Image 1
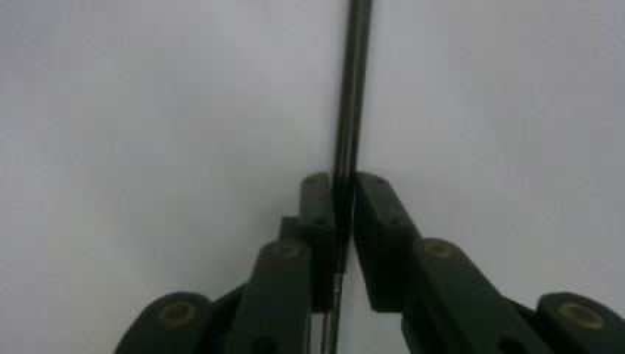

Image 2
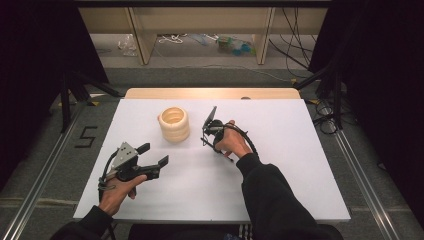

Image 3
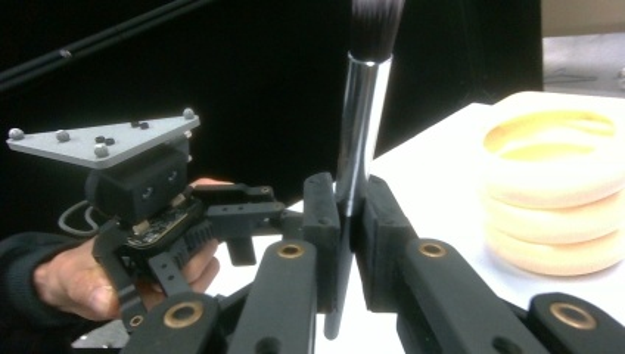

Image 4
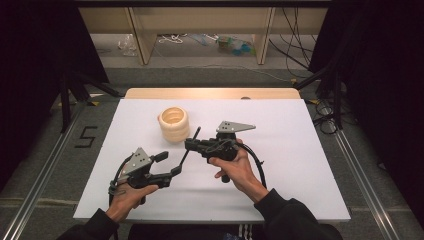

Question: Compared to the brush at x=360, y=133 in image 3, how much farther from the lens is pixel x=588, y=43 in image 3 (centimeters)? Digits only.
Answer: 209.0

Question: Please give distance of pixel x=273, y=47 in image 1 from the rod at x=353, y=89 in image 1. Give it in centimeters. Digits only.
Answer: 3.2

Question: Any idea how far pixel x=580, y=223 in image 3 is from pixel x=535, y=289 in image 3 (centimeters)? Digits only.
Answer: 6.3

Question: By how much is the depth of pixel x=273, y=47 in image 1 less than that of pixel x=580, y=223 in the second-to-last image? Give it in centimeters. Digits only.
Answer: 9.5

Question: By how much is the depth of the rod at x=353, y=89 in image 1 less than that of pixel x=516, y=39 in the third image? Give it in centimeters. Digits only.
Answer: 114.6

